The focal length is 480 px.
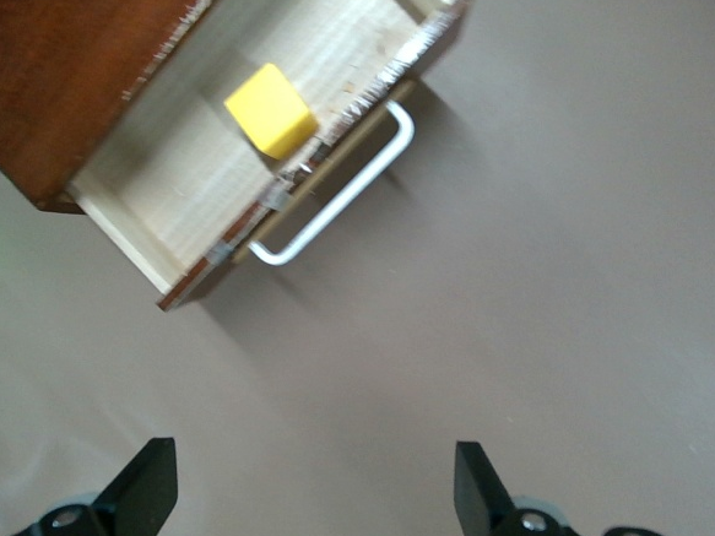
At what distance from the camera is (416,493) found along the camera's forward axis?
54.2 centimetres

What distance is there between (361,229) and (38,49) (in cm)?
32.6

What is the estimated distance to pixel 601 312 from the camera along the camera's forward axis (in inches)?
19.77

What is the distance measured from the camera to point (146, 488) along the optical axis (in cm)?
12.5

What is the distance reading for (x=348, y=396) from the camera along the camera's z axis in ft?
1.795

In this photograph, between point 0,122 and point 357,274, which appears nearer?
point 0,122

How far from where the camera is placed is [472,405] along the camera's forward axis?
0.527 m

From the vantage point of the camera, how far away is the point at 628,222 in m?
0.494

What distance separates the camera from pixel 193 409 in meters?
0.576

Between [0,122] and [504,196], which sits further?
[504,196]

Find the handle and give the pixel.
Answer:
(337,199)

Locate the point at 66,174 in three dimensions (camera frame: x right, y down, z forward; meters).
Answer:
(-0.222, -0.071, 0.358)

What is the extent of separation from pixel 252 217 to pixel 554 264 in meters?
0.326

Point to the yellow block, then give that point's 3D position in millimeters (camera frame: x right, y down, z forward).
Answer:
[271, 107], at (-67, -125, 371)

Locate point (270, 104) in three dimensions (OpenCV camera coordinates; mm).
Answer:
(-68, -127, 371)

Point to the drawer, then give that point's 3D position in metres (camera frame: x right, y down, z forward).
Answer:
(166, 193), at (-0.177, -0.069, 0.437)

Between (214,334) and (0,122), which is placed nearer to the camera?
(0,122)

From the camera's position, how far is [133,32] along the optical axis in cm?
34.0

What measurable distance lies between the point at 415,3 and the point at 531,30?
17.3cm

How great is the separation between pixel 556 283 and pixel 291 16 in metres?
0.369
